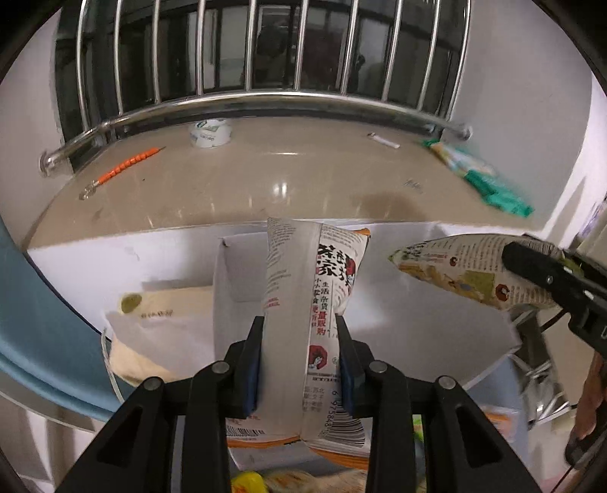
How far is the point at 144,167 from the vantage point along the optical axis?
35.1cm

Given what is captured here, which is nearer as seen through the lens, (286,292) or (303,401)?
(303,401)

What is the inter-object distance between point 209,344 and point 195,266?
0.125 meters

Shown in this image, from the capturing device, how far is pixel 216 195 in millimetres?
282

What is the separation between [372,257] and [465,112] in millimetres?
780

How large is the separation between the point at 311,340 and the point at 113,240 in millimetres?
278

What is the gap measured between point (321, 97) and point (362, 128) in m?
0.165

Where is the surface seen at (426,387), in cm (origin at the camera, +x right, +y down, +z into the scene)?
(4.6, 4.5, 6.6)

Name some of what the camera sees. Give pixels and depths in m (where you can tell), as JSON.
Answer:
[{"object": "white-and-orange newspaper-print snack bag", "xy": [304, 303], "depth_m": 0.101}, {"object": "open white cardboard box", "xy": [228, 281]}]

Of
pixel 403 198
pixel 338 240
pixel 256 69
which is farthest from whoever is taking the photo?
pixel 256 69

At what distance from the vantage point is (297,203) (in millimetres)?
280

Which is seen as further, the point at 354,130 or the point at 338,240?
the point at 354,130

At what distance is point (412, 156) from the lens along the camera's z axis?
1.566 ft

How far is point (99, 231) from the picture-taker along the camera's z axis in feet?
0.741

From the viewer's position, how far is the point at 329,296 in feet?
0.350

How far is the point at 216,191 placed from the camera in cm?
28.9

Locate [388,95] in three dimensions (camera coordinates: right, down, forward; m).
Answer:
(0.263, -0.491, 0.519)

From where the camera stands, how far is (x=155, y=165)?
1.161ft
